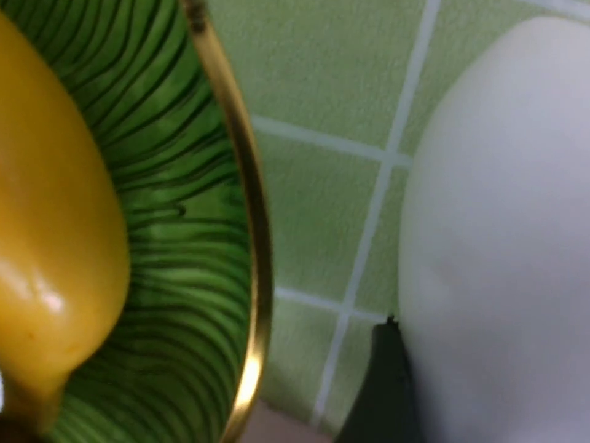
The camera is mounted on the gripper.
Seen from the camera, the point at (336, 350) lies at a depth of 0.141 m.
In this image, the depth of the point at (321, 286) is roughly 0.139 m.
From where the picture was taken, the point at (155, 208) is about 0.127 m away.
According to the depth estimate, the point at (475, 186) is 0.107 m from the camera.
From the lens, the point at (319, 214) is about 0.135 m away.
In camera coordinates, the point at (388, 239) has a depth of 0.133 m.
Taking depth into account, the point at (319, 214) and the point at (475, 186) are 0.041 m apart.
